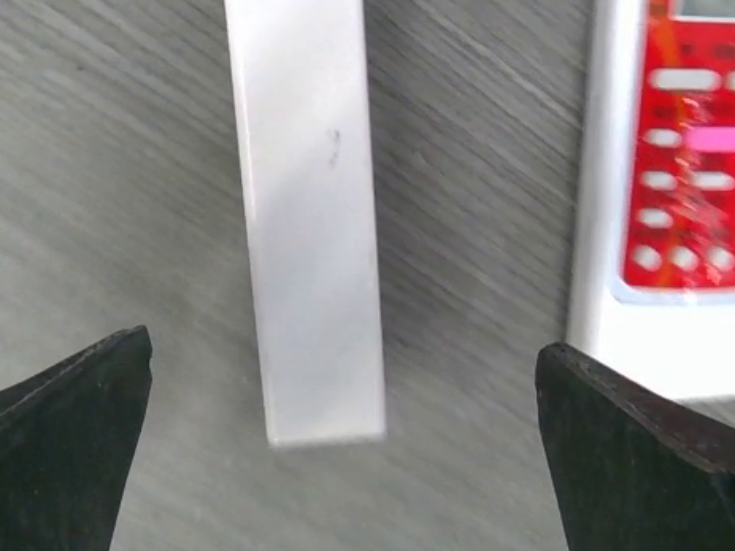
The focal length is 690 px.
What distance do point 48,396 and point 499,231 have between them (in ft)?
0.392

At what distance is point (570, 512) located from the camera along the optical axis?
12.6cm

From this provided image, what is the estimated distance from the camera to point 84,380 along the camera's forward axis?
11.4cm

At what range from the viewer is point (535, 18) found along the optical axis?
17.3 cm

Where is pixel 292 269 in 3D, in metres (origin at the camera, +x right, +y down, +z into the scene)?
(-0.017, -0.001, 0.155)

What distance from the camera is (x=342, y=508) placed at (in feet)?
0.643

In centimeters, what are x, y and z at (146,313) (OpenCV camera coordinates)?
(-5.8, 1.0, 17.8)

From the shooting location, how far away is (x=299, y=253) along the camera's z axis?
6.09 inches

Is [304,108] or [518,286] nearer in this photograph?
[304,108]

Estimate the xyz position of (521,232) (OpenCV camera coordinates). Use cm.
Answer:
(4.1, -1.1, 18.4)

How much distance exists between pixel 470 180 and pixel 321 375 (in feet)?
0.209

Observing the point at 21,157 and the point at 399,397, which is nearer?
the point at 21,157

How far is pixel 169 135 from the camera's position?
0.169 meters

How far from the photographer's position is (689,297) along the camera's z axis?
0.176m

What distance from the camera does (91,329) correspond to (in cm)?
17.7

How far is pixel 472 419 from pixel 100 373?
109 millimetres

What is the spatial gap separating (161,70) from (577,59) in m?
0.104

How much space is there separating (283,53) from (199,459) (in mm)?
111

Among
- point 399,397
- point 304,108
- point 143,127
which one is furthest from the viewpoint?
point 399,397

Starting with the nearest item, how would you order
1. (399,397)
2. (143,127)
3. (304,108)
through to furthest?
(304,108), (143,127), (399,397)

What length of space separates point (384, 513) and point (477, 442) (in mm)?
34

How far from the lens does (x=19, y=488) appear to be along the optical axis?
9.2cm
